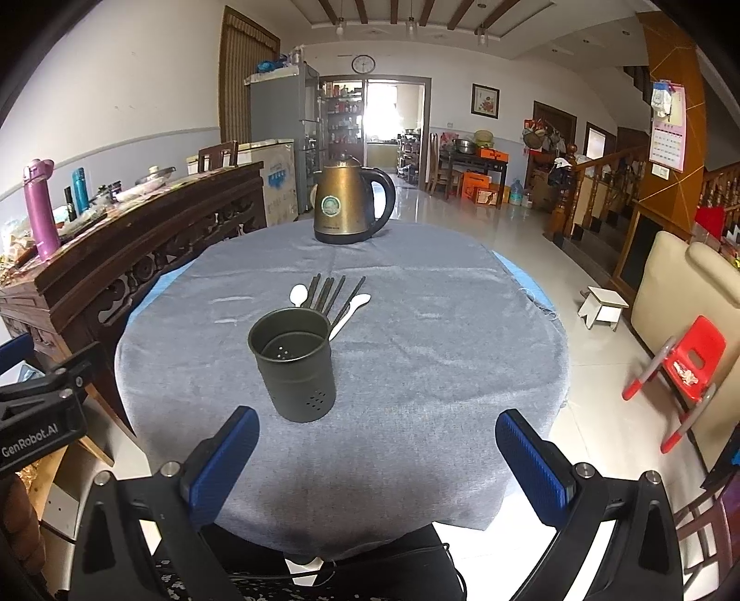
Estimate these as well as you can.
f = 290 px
The distance separating the grey cloth near (416, 352) and the spot at pixel (422, 88) is roughly 5.008 metres.
The distance separating the dark metal utensil holder near (294, 363) and the bronze electric kettle near (352, 206) is roughly 0.508 metres.
The distance separating the spot at pixel (260, 287) and the spot at pixel (557, 169) is roughly 3.154 metres.
The distance separating the spot at pixel (476, 197) and the spot at pixel (360, 452) is roughly 4.307 metres.
The distance separating the spot at pixel (597, 429) and the spot at pixel (340, 364) is roughly 1.181 metres.
Looking at the dark metal utensil holder near (294, 363) and the grey cloth near (416, 352), the camera sits closer to the dark metal utensil holder.
Depth-wise, of the spot at pixel (476, 197) and the bronze electric kettle near (352, 206), the nearer is the bronze electric kettle near (352, 206).
